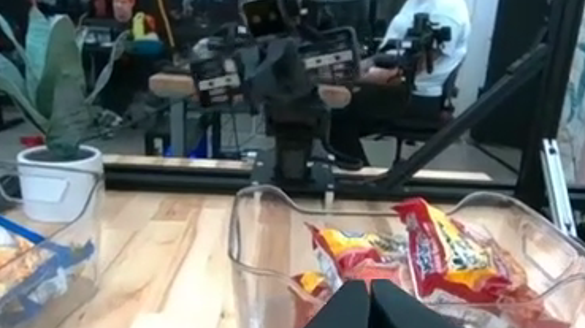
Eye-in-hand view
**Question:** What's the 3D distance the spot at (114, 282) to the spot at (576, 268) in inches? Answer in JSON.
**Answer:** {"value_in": 16.6}

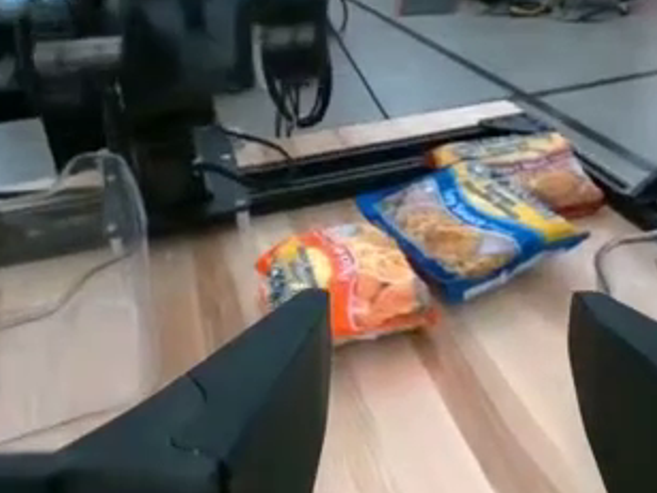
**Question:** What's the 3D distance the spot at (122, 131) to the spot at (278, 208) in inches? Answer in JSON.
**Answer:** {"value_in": 6.2}

